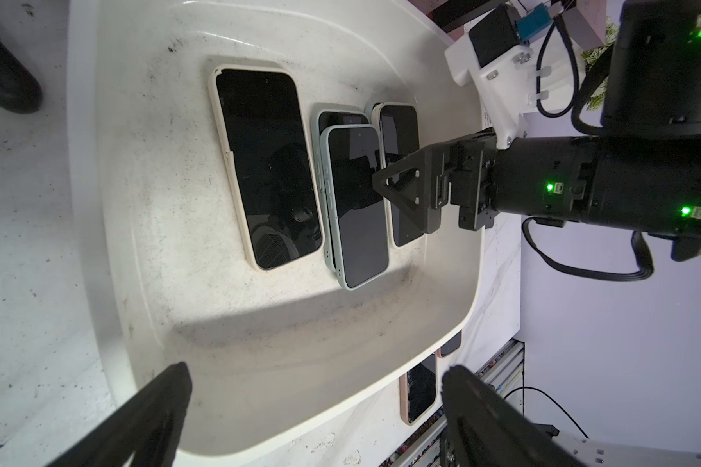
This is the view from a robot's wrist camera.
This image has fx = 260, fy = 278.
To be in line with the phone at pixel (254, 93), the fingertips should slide 2.1 inches left.
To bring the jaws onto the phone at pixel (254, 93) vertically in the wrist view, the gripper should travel 3.3 inches up.
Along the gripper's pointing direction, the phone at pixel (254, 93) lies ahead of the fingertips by 6.7 inches.
